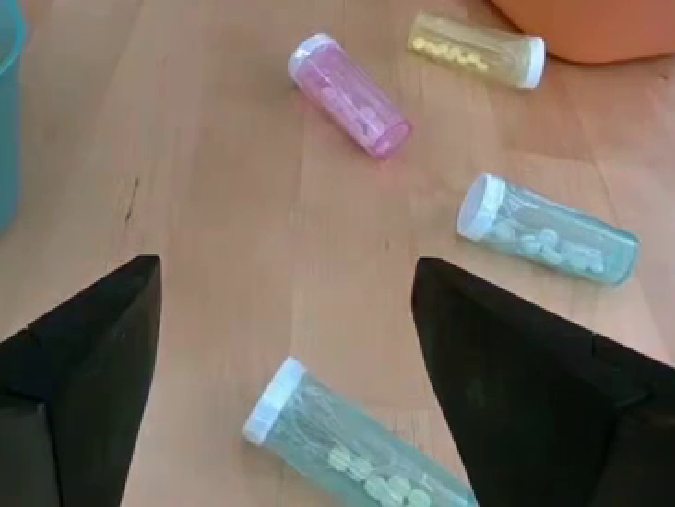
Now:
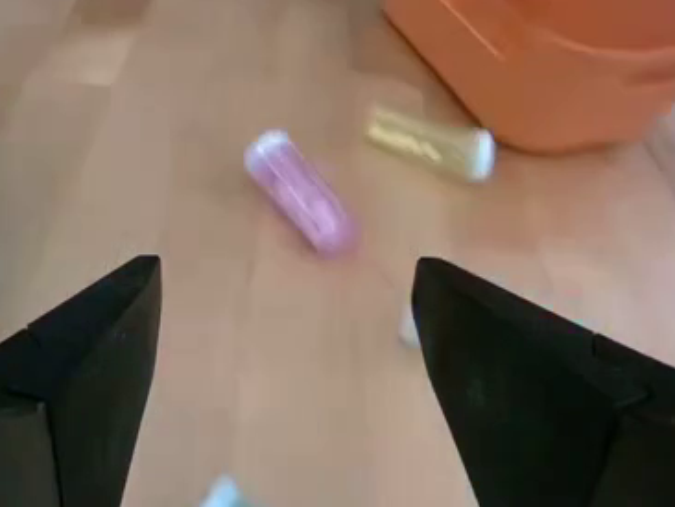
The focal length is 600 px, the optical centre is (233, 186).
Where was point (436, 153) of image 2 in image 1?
[481, 62]
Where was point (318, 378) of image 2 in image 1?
[373, 273]
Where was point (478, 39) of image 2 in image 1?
out of view
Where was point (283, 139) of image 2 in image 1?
[329, 41]
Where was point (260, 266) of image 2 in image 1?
[308, 167]
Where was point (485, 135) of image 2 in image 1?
[537, 41]
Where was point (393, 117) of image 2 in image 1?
[437, 24]
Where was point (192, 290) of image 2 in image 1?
[239, 189]
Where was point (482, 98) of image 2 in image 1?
[526, 9]
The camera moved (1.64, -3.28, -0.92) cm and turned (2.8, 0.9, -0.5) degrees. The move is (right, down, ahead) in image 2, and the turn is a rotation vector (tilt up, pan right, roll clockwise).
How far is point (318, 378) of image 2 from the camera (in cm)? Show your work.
Match in image 1: (373, 273)
Lens distortion: small
With the camera's turn undone = (373, 273) rotated by (-2.8, -0.9, 0.5) degrees = (363, 304)
Shift in y = 304 − 378 = -74 px
Pixels from centre = 304 − 186 = 118 px
Depth = (focal length × move down − pixels from centre × move ahead) ÷ shift = (600 × (-3.28) − 118 × (-0.92)) ÷ (-74) = (-1968 − (-108.56)) ÷ (-74) = -1859.44 ÷ (-74) = 25.1 cm
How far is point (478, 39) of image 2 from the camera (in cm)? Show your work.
Match in image 1: out of view, so can't triangulate
Depth ≈ 35.1 cm
